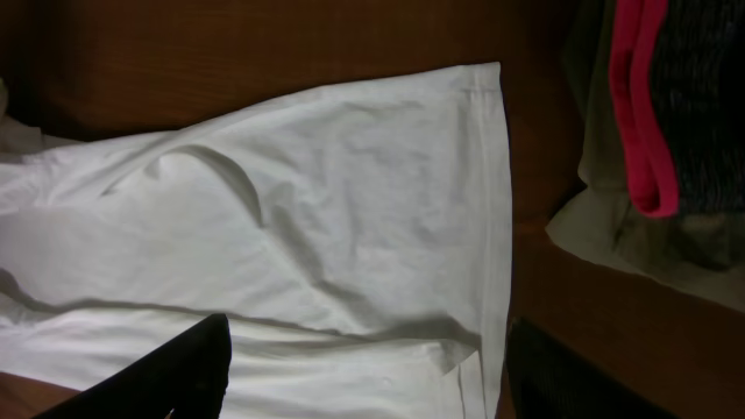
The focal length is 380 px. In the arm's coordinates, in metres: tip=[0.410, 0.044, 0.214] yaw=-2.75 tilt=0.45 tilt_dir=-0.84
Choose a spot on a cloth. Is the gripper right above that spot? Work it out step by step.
Cloth: at (681, 250)
Going straight down, the gripper lands at: (413, 247)
Offset right in the image: about 0.179 m
Offset up in the image: about 0.005 m
Image right, in the arm's axes = (cos(yaw), sin(yaw)) = (cos(-2.75), sin(-2.75)) = (-0.924, -0.382)
Image up, in the arm's axes = (-sin(yaw), cos(yaw)) = (0.382, -0.924)
Move = offset right * image right + offset up * image up = 0.179 * (-0.924, -0.382) + 0.005 * (0.382, -0.924) = (-0.163, -0.073) m
Goal = tip + move = (0.410, 0.044) + (-0.163, -0.073) = (0.247, -0.029) m
Distance to move = sqrt((-0.163)^2 + (-0.073)^2) = 0.179 m
Lined up (within 0.02 m)? 0.179 >= 0.02, so no
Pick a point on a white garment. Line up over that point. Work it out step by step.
White garment: at (306, 215)
Going straight down, the gripper lands at: (413, 247)
Offset right in the image: about -0.092 m
Offset up in the image: about 0.025 m
Image right, in the arm's axes = (cos(yaw), sin(yaw)) = (cos(-2.75), sin(-2.75)) = (-0.924, -0.382)
Image up, in the arm's axes = (-sin(yaw), cos(yaw)) = (0.382, -0.924)
Move = offset right * image right + offset up * image up = -0.092 * (-0.924, -0.382) + 0.025 * (0.382, -0.924) = (0.095, 0.012) m
Goal = tip + move = (0.410, 0.044) + (0.095, 0.012) = (0.505, 0.056) m
Distance to move = sqrt(0.095^2 + 0.012^2) = 0.096 m
Lined up before the move (within 0.02 m)? 0.096 >= 0.02, so no
